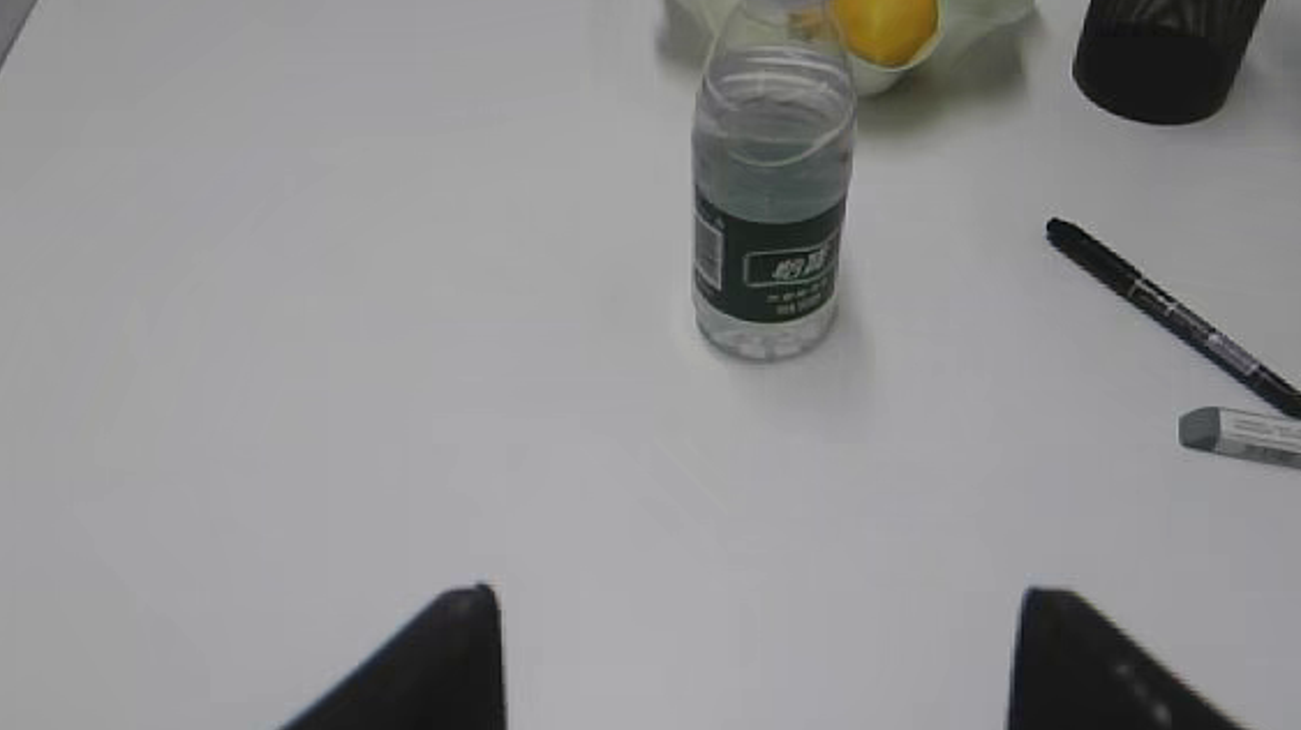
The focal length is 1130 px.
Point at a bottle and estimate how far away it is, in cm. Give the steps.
Location: (777, 100)
Edges: (694, 133), (853, 133)
Size in the image = 853 − 694 = 159 px
Actual size ≈ 5.5 cm
Distance = focal length × actual size ÷ size in the image = 1130 × 5.5 ÷ 159 = 39.1 cm
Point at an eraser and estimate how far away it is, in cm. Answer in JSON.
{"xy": [1269, 440], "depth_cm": 42.8}
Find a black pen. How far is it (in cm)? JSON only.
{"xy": [1089, 255], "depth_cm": 49.6}
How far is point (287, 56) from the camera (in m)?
0.592
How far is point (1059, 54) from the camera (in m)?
0.605
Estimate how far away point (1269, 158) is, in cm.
55.0
